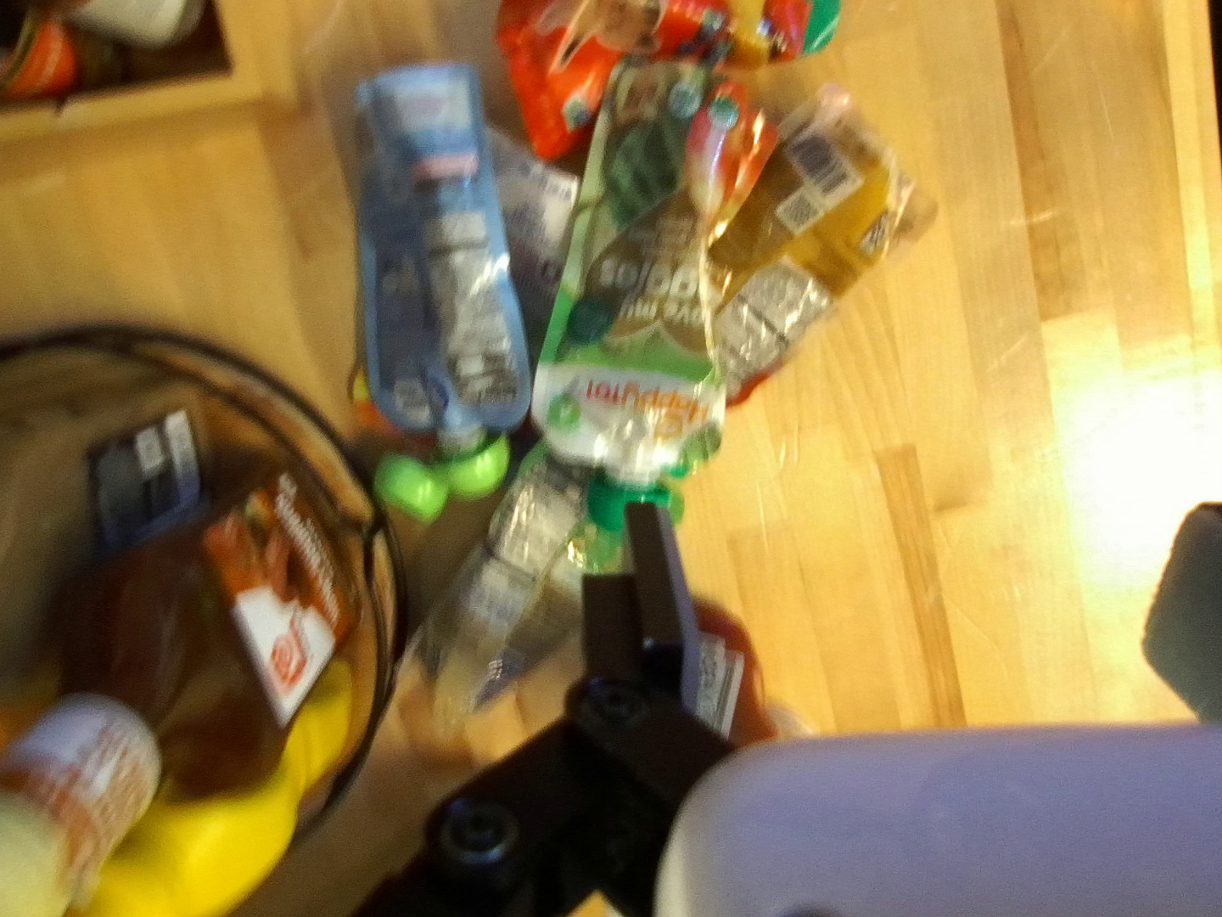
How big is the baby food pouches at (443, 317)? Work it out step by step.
True span ~ 15.6 cm
Opposite edges: (425, 66), (457, 495)
Span in the image = sqrt((457 - 425)**2 + (495 - 66)**2) = 430 px
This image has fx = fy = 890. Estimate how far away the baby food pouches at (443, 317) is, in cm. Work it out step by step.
Distance = focal length * true span / span in the image = 890 * 15.6 / 430 = 32.3 cm
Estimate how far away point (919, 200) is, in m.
0.324
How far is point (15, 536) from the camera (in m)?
0.246
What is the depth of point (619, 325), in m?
0.314
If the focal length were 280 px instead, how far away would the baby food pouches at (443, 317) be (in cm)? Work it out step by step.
Distance = focal length * true span / span in the image = 280 * 15.6 / 430 = 10.2 cm
